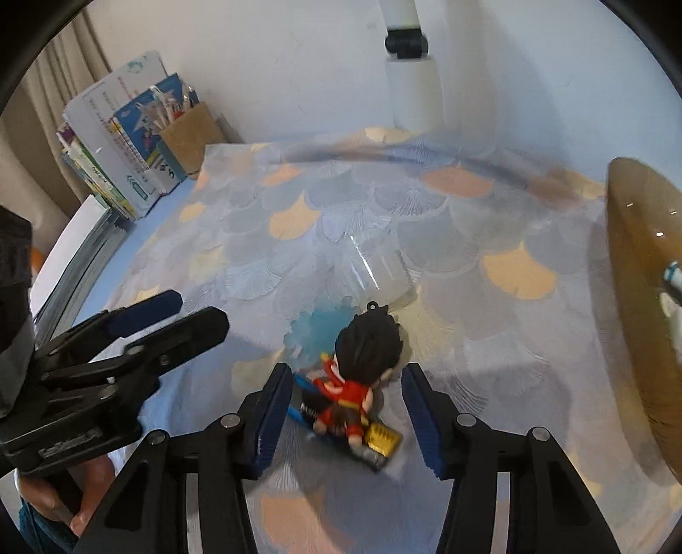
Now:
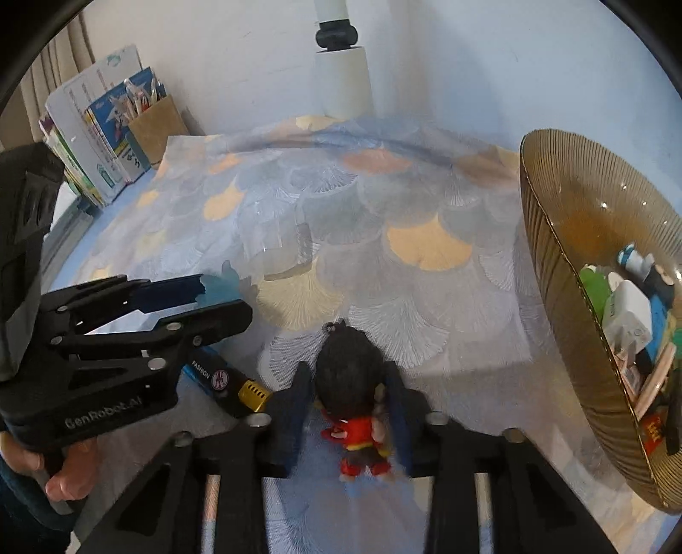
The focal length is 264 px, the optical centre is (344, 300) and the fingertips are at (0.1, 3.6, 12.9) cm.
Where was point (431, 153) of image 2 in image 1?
[508, 174]
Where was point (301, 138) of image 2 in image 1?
[373, 151]
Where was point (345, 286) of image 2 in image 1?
[454, 317]
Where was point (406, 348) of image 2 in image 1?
[517, 378]
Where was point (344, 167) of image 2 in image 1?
[428, 186]
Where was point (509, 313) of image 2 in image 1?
[590, 337]
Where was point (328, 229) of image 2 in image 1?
[426, 256]
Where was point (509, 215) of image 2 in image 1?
[578, 238]
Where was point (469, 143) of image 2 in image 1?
[541, 164]
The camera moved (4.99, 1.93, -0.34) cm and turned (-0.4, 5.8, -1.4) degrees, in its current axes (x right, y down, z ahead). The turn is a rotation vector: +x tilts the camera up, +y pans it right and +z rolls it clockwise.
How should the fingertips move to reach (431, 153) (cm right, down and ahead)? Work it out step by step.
Match in image 1: (508, 174)
Lens distortion: too large to triangulate
Depth by eye ≈ 18.8 cm
Right of the camera ≈ 7.4 cm
Down from the camera ≈ -12.4 cm
From the fingertips = (right, down, depth) − fingertips = (7.4, -12.4, 18.8) − (0.1, 3.6, 12.9) = (7.3, -16.0, 5.9) cm
Between the fingers? no
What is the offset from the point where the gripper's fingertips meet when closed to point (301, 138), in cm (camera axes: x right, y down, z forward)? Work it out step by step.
Match in image 1: (373, 151)
Lens distortion: too large to triangulate
Depth by eye ≈ 21.6 cm
Right of the camera ≈ -4.0 cm
Down from the camera ≈ -15.6 cm
From the fingertips = (right, down, depth) − fingertips = (-4.0, -15.6, 21.6) − (0.1, 3.6, 12.9) = (-4.1, -19.2, 8.7) cm
Between the fingers? no
